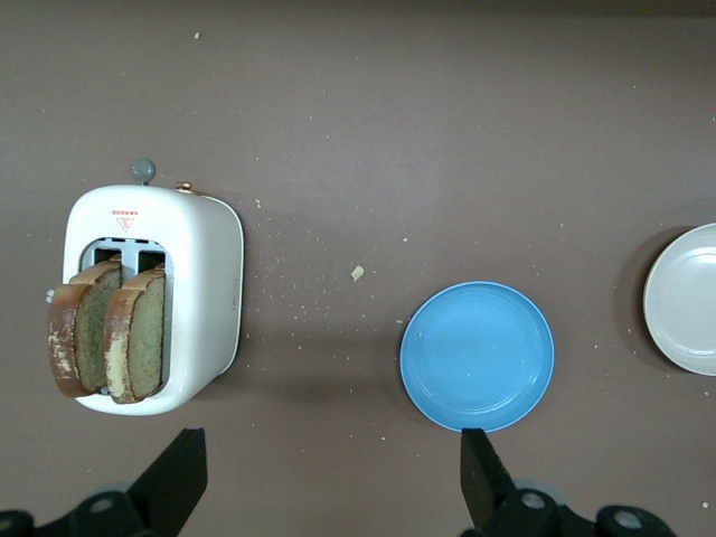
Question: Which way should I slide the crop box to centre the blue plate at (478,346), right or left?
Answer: Right.

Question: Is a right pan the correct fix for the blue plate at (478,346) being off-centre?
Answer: Yes.

